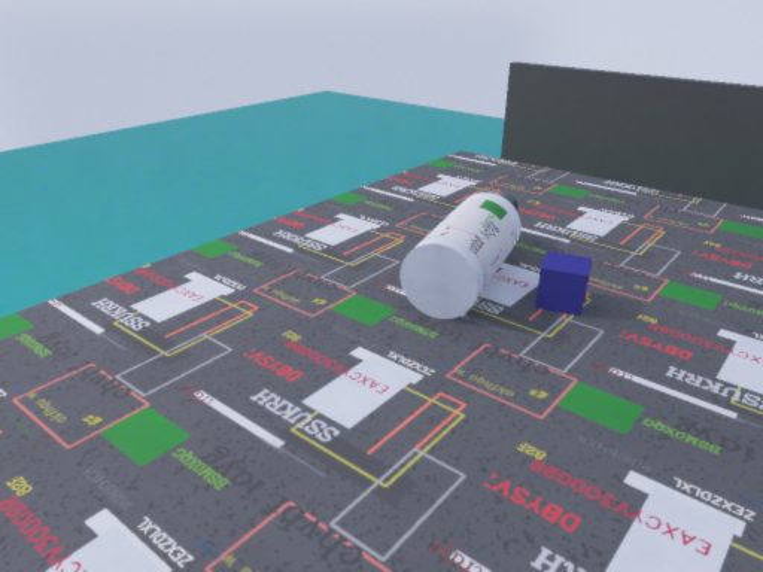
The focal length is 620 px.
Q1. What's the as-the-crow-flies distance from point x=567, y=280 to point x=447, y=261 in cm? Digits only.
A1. 10.0

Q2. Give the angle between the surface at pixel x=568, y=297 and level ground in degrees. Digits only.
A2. 90

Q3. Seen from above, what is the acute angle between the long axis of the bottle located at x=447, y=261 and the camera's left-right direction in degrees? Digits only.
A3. 65

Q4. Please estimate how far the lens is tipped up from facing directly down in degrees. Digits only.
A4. 63

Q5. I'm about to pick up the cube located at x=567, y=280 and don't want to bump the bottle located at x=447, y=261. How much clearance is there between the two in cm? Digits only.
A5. 3.4

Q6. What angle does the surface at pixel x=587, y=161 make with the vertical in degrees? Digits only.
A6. 0

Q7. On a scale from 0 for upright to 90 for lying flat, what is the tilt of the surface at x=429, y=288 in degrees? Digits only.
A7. 0

